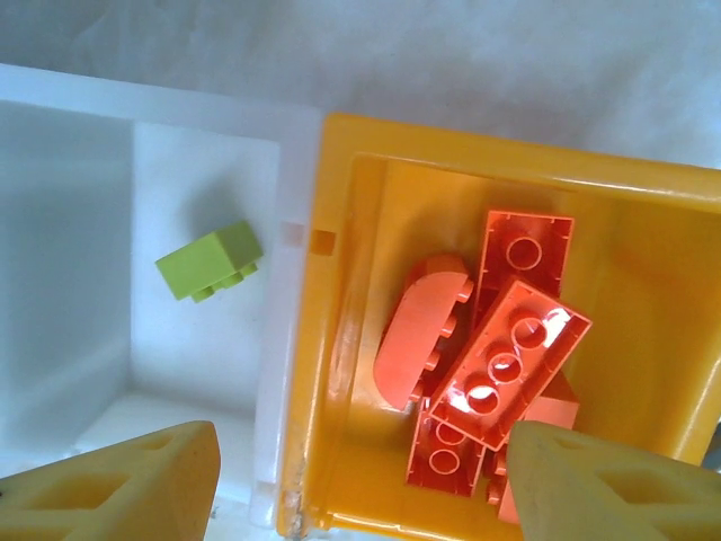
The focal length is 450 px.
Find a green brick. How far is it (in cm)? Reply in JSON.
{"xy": [216, 262], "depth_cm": 18.1}
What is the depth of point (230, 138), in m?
0.199
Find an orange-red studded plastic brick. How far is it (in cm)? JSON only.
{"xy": [530, 331], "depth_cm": 16.5}
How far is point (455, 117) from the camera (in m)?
0.183
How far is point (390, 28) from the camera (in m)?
0.179
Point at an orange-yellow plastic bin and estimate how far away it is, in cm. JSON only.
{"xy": [407, 194], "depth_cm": 19.3}
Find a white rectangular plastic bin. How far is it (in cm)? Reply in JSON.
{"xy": [118, 171], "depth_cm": 20.1}
